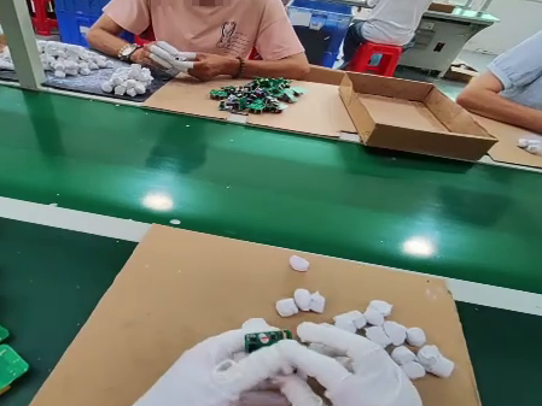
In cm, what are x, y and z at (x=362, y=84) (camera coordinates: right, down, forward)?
(25.1, -43.5, 104.0)

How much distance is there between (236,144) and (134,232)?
429 millimetres

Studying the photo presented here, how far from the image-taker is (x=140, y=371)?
1.125 ft

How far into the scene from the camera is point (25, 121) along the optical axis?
34.78 inches

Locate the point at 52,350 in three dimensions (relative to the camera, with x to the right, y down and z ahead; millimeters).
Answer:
(-202, 179, 339)

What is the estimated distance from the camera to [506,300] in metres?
0.49

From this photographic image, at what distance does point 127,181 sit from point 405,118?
2.491ft

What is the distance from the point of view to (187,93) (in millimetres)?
849

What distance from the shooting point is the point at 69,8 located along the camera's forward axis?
276.9cm

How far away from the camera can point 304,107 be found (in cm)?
89.2

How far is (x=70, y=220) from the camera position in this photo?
45.7cm

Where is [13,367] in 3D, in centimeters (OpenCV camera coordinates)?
(-21.7, 18.3, 30.8)

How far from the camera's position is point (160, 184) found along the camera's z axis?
0.95 metres

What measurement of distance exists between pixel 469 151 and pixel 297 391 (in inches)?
28.60

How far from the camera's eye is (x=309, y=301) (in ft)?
1.35

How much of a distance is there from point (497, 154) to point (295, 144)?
0.45 m

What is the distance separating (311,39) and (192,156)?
2.36 meters
